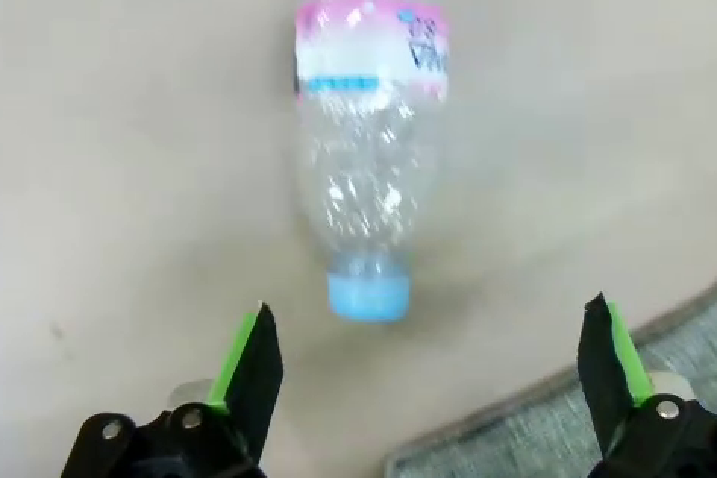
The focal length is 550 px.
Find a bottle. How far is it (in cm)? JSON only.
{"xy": [363, 106], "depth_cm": 18.8}
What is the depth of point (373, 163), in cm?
19.8
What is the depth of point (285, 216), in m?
0.231
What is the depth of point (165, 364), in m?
0.230
